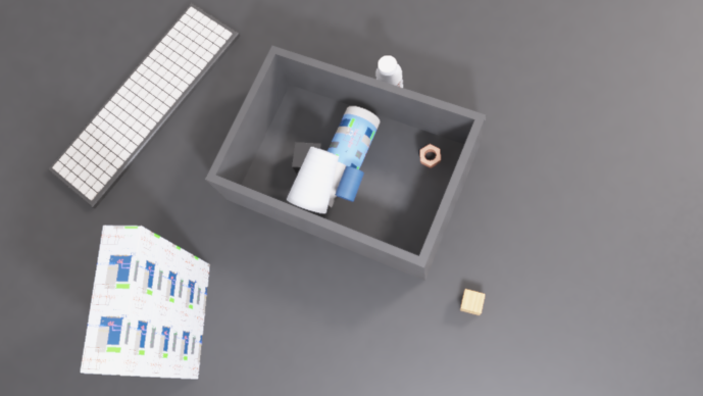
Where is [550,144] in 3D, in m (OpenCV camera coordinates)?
(0.338, -0.091, 1.106)

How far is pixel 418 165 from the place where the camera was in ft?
3.675

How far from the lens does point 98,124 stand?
1.207 meters

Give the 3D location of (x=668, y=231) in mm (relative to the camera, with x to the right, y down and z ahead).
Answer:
(501, 52, 1043)

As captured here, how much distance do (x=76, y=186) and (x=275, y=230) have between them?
1.299 feet

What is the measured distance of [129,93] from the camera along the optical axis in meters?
1.218

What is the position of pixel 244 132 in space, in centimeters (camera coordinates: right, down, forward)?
(-18.3, -11.2, 108.0)

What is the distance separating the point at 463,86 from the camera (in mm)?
1155

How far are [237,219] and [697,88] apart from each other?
81.6cm

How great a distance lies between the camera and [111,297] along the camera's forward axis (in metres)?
0.824

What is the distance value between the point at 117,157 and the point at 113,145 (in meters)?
0.028

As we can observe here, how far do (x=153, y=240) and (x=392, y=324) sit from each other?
409mm

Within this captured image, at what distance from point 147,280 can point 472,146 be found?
0.521m

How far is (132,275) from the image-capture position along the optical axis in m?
0.830

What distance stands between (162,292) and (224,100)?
1.422 ft

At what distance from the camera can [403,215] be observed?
3.602 ft

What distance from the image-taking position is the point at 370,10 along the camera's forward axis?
1.223 meters

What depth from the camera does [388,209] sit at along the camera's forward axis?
1104 mm
